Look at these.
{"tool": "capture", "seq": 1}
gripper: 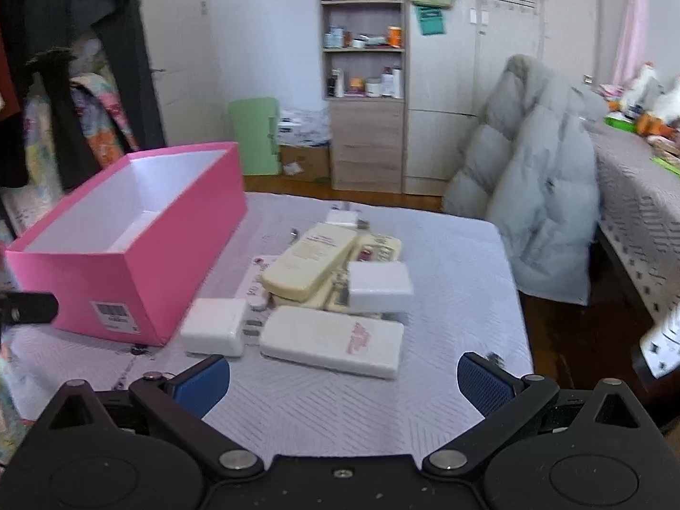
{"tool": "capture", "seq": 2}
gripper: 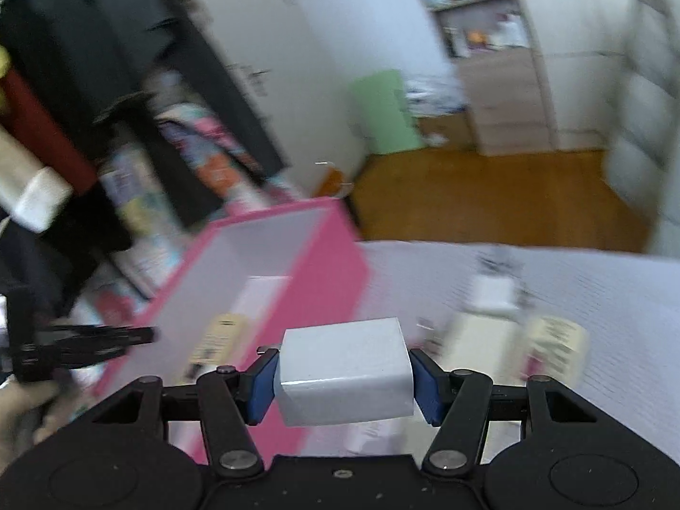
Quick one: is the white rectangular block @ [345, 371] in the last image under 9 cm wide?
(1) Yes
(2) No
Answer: (1)
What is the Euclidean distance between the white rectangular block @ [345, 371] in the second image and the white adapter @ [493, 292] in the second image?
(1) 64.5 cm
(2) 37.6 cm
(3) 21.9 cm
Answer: (3)
